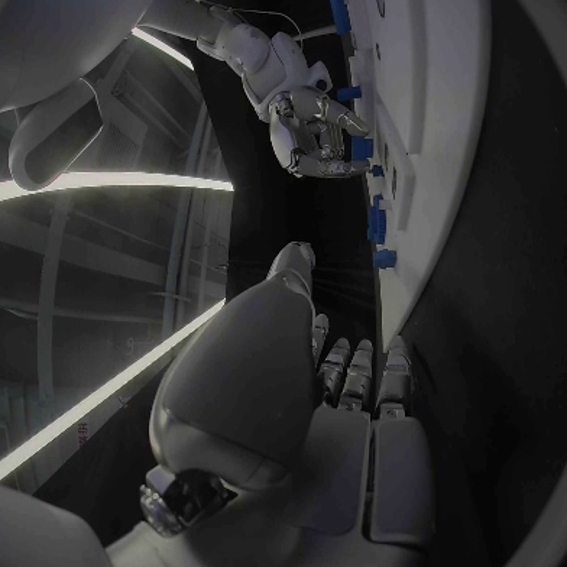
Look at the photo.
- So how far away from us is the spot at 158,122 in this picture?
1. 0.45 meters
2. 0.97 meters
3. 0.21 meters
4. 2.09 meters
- 4
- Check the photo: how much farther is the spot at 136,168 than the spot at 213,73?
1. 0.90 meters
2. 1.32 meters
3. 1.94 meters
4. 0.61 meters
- 1
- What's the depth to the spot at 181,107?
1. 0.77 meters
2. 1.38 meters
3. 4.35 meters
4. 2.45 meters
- 4
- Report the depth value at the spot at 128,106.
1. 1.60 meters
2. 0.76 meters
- 1
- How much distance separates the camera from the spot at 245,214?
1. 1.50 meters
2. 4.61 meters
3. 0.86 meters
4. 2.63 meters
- 1
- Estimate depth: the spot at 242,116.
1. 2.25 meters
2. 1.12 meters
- 2
